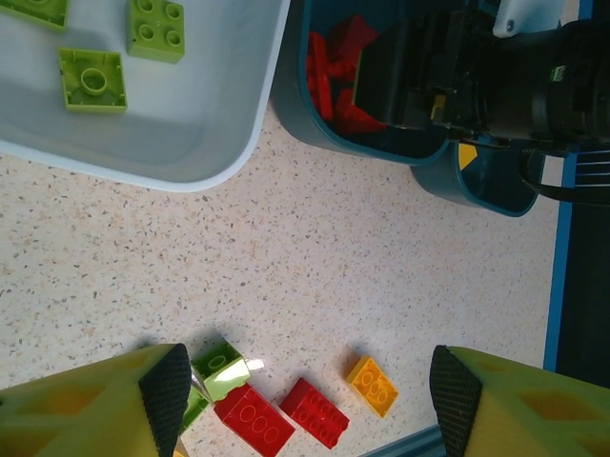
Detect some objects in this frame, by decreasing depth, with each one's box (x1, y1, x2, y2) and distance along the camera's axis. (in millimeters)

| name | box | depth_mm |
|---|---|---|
| dark blue plastic bin | [412, 143, 544, 217] | 454 |
| yellow toy brick | [347, 356, 398, 418] | 355 |
| red toy brick | [280, 378, 349, 449] | 316 |
| red toy brick | [214, 384, 295, 457] | 280 |
| red toy brick | [307, 32, 334, 121] | 280 |
| green toy brick | [180, 387, 210, 434] | 274 |
| white plastic tray | [0, 0, 290, 191] | 262 |
| dark blue plastic bin | [272, 0, 463, 165] | 258 |
| green toy brick | [193, 341, 250, 402] | 258 |
| green toy brick | [127, 0, 185, 64] | 227 |
| green toy brick | [59, 49, 128, 113] | 211 |

